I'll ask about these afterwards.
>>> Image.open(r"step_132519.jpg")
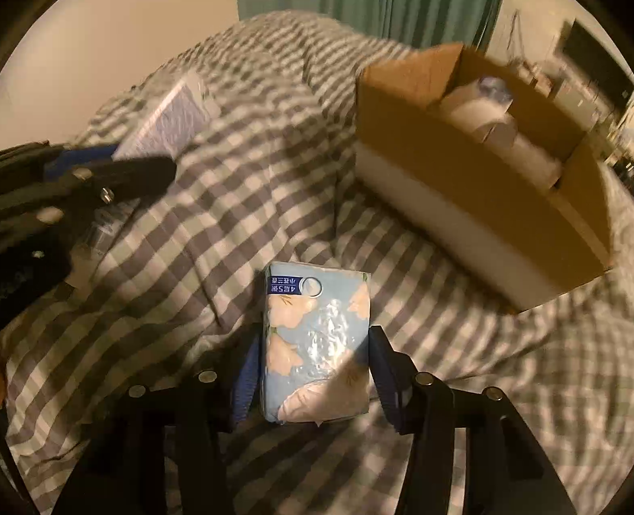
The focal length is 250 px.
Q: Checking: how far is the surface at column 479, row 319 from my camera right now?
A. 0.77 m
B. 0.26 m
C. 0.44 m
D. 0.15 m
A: D
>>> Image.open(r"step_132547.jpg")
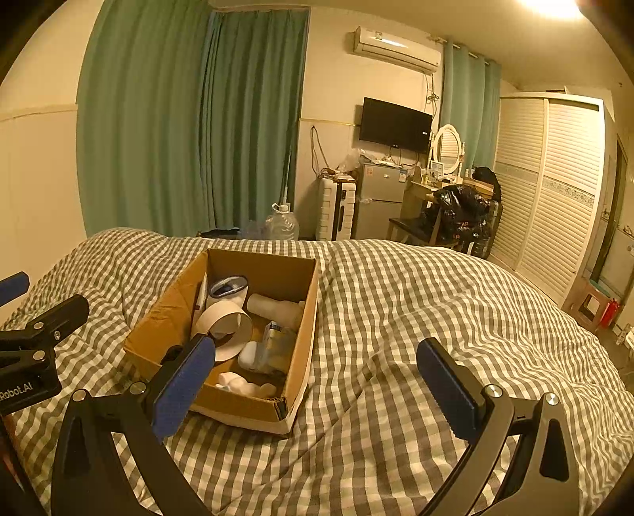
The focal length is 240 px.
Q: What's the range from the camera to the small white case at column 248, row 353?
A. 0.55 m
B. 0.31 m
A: B
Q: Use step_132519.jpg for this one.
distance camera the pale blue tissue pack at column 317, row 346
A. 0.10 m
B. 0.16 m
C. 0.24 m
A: A
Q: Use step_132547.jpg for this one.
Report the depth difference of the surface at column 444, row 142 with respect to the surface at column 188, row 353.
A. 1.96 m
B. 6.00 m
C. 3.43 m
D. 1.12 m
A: A
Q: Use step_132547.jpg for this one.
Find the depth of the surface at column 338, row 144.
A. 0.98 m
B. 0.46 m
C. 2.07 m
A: C
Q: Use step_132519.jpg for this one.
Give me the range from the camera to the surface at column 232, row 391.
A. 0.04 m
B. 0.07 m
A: B
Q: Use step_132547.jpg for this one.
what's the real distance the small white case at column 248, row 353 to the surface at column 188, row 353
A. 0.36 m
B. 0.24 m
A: B
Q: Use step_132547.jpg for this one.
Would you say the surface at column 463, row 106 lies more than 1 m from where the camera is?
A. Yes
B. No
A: A
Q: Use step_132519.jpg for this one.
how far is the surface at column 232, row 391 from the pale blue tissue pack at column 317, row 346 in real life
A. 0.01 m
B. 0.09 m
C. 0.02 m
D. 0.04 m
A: D
